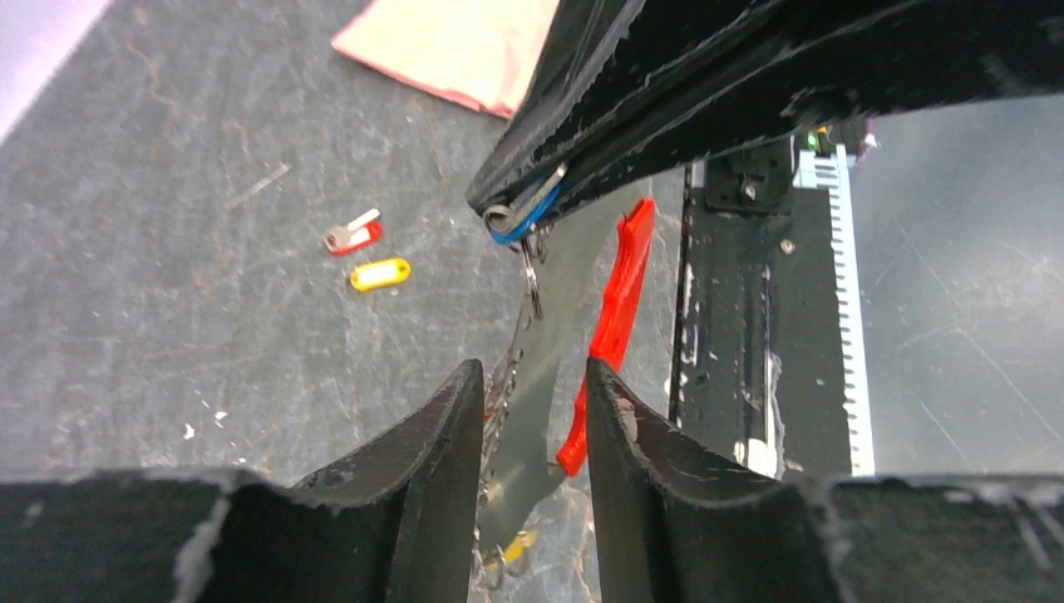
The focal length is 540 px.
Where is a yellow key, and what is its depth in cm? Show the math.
Location: (385, 273)
Opposite edges: (352, 281), (409, 267)
Size in the image = sqrt((409 - 352)^2 + (281 - 267)^2) = 59 px
Actual size ≈ 4.7 cm
Distance = focal length * actual size / size in the image = 540 * 4.7 / 59 = 43.0 cm
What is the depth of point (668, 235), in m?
0.443
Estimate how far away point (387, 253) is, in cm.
46.0
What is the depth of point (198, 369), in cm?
42.7
